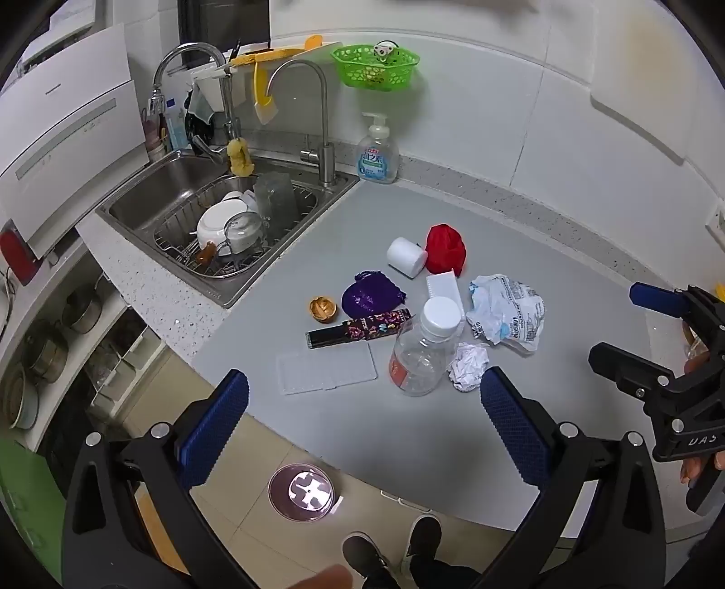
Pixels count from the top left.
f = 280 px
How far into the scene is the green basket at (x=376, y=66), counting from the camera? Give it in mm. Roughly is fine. 334
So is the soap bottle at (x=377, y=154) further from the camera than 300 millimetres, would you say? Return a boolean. true
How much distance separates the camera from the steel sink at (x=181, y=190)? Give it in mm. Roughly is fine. 795
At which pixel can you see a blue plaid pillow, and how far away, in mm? no blue plaid pillow in view
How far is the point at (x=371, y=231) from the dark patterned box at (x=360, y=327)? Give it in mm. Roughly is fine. 203
